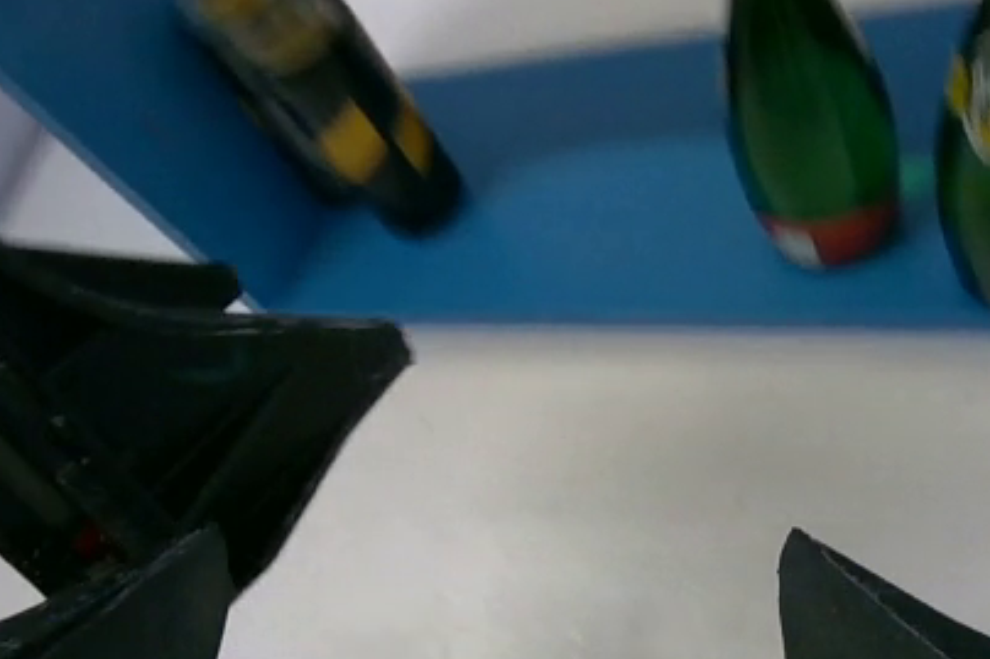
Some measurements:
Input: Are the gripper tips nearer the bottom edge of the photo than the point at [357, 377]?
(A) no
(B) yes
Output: B
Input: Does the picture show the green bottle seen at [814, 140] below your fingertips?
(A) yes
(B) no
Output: B
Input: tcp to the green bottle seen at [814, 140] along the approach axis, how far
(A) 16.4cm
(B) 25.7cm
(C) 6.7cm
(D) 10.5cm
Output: B
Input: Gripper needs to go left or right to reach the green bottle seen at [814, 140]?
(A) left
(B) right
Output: B
